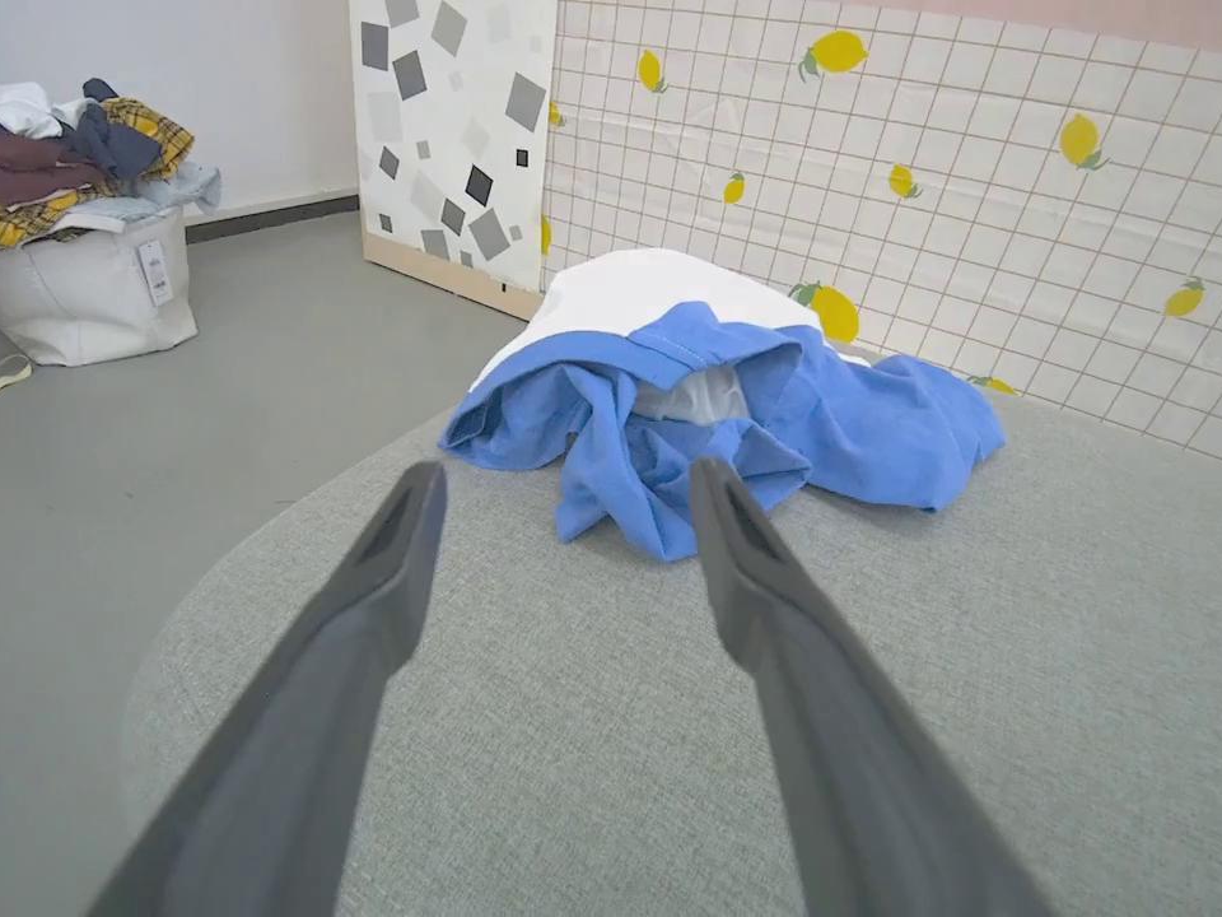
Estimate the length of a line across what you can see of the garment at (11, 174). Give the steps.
Actual size ~ 10.6 cm
Endpoints: (7, 204), (18, 137)
Apparent size = sqrt((18 - 7)**2 + (204 - 137)**2) = 68 px
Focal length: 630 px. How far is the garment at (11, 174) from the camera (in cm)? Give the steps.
Depth = focal length * actual size / apparent size = 630 * 10.6 / 68 = 98.2 cm
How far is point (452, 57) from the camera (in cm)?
120.9
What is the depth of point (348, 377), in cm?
117.1
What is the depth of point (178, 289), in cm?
121.5
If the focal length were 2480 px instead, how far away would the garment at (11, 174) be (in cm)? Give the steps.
Depth = focal length * actual size / apparent size = 2480 * 10.6 / 68 = 386.6 cm
